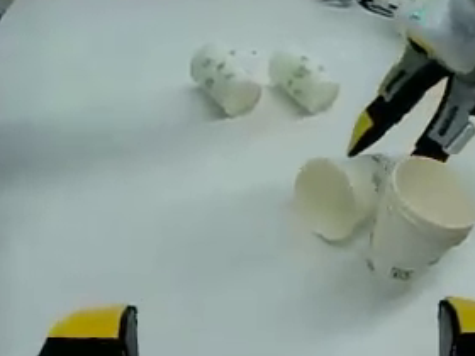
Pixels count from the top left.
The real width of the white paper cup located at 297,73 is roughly 5.8 centimetres.
